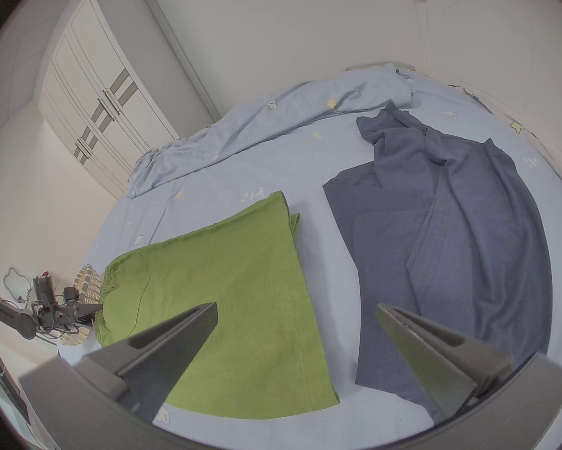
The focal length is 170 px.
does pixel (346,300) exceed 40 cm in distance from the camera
no

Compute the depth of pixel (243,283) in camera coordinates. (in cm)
19.6 cm

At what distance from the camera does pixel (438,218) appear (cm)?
15.9 cm

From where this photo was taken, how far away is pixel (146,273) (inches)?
11.1 in

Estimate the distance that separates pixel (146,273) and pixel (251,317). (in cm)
25.6 cm

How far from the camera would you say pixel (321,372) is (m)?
0.119 m

